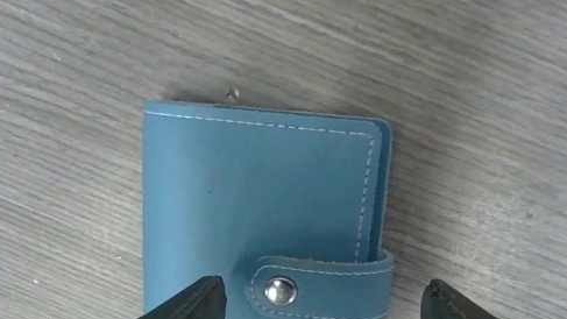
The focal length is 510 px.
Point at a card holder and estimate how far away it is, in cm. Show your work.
Location: (264, 179)
Edge pixels: (143, 262), (392, 262)
Size in pixels = 392 − 143 = 249 px
Physical size ≈ 8.0 cm
Depth = focal length × physical size / size in pixels = 510 × 8.0 / 249 = 16.4 cm
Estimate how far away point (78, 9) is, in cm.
15.9
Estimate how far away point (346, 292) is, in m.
0.155
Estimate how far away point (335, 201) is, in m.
0.153
